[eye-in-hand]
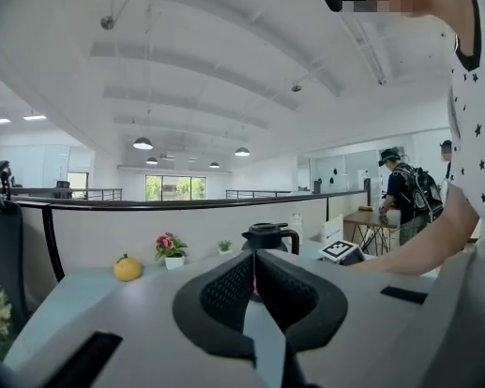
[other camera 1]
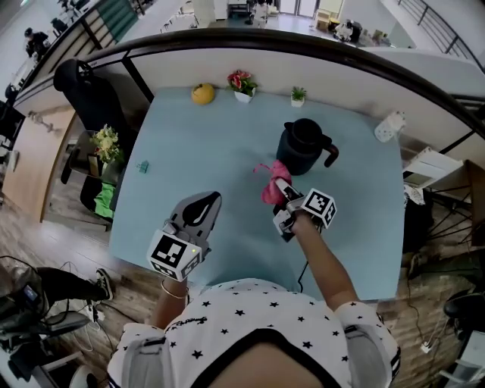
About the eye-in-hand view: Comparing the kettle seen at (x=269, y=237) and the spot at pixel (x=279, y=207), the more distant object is the spot at pixel (x=279, y=207).
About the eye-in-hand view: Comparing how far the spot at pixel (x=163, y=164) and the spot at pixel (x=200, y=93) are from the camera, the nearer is the spot at pixel (x=200, y=93).
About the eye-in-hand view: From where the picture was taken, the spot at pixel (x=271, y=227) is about 0.40 m away.
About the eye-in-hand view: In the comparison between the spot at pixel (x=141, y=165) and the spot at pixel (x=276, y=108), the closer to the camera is the spot at pixel (x=276, y=108).
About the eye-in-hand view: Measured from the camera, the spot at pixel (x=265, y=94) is 3.15 m away.
